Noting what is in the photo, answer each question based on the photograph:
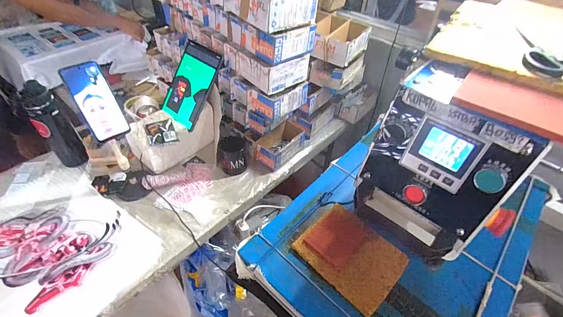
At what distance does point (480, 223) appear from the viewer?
1.083 ft

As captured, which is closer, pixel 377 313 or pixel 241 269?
pixel 377 313

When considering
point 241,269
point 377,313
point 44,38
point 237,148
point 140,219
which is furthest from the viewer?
point 44,38

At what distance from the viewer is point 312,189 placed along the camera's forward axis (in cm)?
64.8

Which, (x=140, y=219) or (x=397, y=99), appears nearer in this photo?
(x=397, y=99)

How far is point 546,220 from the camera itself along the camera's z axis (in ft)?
3.12

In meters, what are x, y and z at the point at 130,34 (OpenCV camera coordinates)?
(-0.743, -0.609, 1.433)

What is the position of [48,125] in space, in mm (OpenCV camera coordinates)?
(-655, -93, 817)

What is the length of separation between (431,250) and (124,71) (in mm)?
1591

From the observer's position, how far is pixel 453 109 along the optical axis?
0.32 meters

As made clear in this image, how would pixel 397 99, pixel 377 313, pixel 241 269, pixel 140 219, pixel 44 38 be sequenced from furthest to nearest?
pixel 44 38 > pixel 140 219 > pixel 241 269 > pixel 377 313 > pixel 397 99

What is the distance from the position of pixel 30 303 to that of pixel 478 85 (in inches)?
36.53

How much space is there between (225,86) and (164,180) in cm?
34.7

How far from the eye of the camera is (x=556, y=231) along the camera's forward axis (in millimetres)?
936

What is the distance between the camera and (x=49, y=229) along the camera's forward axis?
30.40 inches

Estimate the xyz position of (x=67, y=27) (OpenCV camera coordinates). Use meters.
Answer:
(-1.058, -0.650, 1.439)

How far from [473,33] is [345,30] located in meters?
0.66

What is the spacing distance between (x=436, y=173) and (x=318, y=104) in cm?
73.9

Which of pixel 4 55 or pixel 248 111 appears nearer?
pixel 248 111

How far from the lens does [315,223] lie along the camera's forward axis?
0.57m

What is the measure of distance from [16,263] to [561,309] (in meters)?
1.26

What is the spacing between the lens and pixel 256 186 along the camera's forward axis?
2.924ft

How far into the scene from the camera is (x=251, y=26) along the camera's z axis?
2.421 ft
